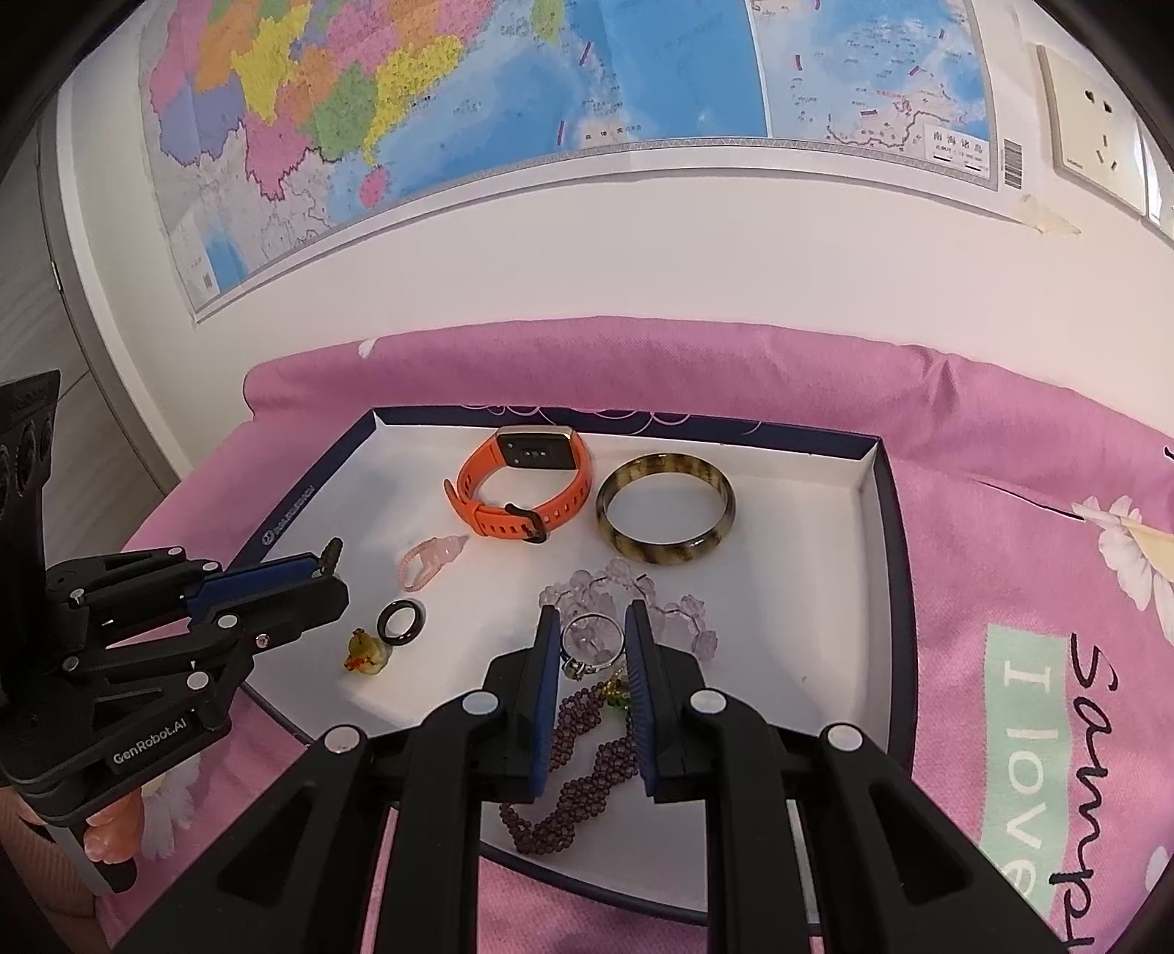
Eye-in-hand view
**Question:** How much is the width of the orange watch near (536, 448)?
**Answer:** 67 mm.

